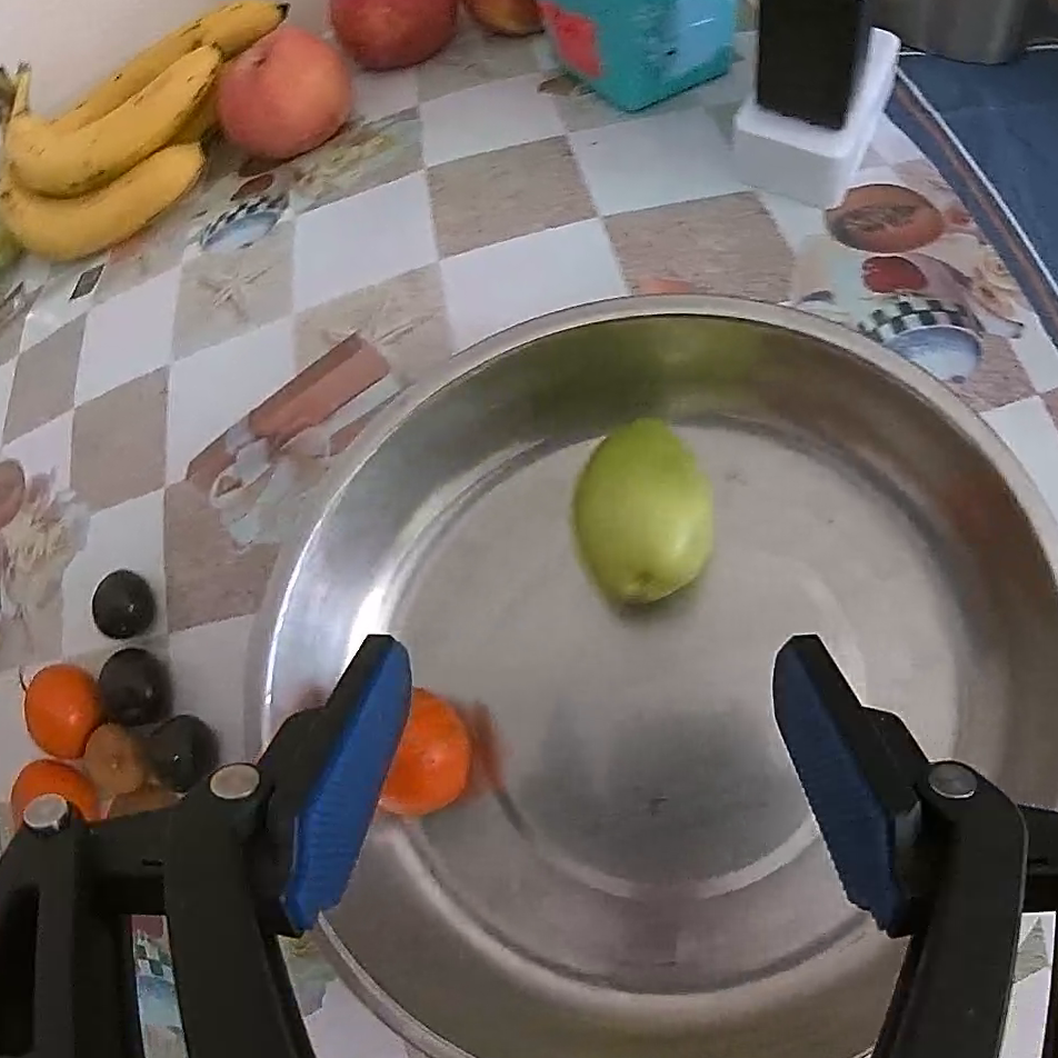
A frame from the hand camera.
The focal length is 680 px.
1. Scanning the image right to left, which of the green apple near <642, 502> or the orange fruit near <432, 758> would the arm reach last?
the orange fruit
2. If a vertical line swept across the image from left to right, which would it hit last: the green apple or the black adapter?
the black adapter
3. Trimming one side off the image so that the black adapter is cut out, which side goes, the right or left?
right
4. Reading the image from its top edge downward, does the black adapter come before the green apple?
yes
